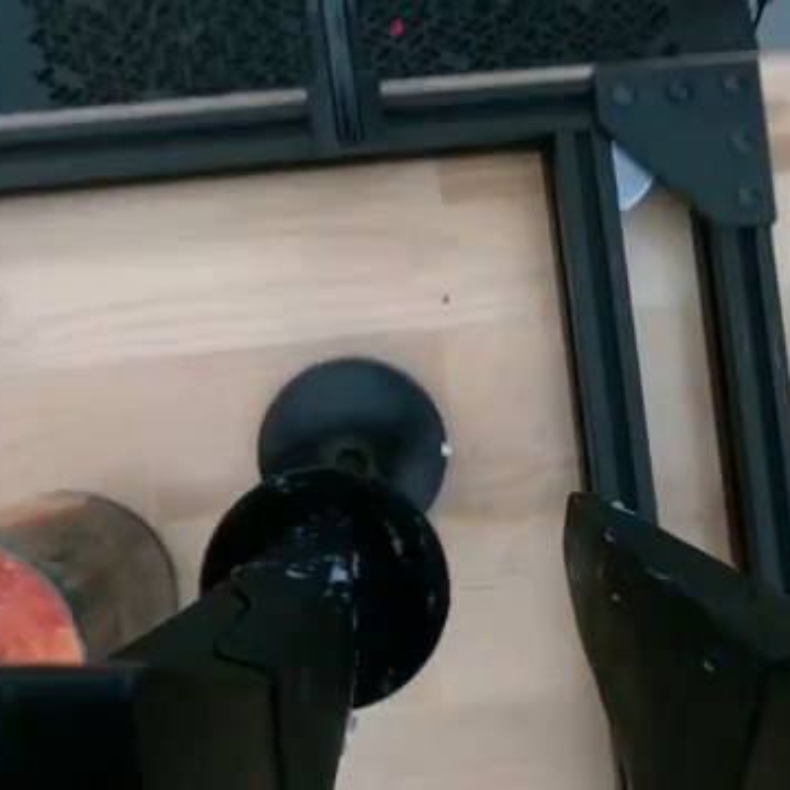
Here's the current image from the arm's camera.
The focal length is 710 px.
How far should the hand move laterally to line up with the matte-black disc-based candle stick holder near (352, 429)? Use cm. Answer: left: 2.5 cm
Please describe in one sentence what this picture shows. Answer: Two dark gripper fingers extend over a surface on which there are a black object with round, disc-like parts and a partly visible round item with a reddish area, with a black frame behind and to the right.
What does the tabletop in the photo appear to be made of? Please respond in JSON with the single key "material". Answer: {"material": "wood"}
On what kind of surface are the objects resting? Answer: The objects are resting on a light-coloured wooden surface.
